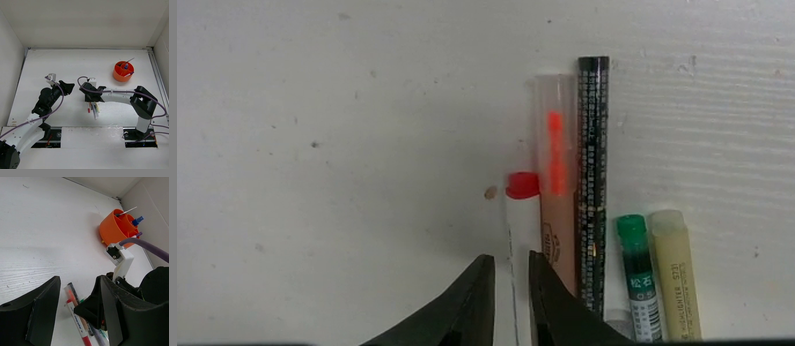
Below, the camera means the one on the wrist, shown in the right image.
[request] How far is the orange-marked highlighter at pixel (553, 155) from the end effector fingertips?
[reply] 4 centimetres
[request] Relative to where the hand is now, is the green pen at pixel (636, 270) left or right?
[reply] right
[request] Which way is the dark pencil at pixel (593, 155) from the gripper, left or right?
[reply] right
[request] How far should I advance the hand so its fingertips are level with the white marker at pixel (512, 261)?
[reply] 1 centimetre
